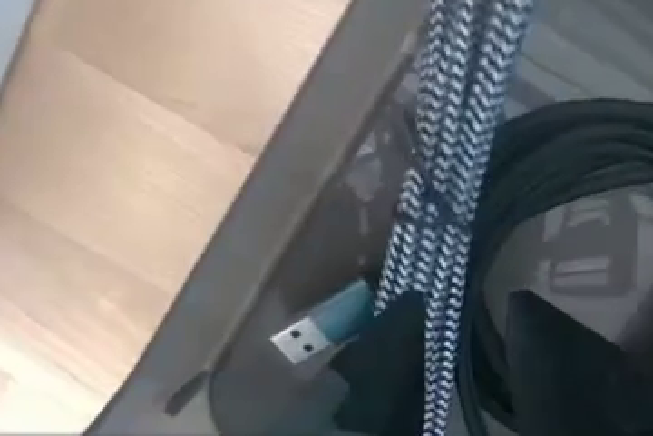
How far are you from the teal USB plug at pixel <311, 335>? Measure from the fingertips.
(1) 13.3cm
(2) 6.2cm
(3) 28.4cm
2
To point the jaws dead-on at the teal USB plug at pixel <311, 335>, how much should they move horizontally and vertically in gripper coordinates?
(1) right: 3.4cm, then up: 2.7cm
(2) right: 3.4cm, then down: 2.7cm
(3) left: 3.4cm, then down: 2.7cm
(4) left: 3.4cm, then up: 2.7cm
3
